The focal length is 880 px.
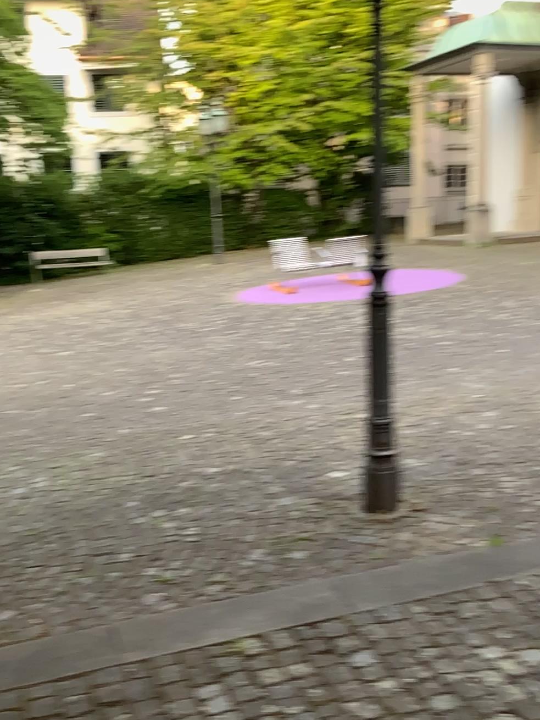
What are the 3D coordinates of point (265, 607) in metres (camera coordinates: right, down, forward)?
(-0.02, 0.97, 3.38)

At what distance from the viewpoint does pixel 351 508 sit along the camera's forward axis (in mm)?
4578

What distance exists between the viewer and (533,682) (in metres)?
2.63

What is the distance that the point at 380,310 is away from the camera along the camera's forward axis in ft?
14.4

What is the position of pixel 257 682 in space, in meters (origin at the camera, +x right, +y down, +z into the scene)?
(-0.04, 1.03, 2.77)

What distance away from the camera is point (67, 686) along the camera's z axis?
2.84 meters

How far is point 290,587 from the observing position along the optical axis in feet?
11.8

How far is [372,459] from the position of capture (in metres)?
4.49

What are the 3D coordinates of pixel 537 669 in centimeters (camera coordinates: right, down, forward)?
(84, 97, 270)

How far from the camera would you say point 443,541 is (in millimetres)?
3960

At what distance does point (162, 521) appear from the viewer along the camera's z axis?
4677mm

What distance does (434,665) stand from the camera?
2.78 m
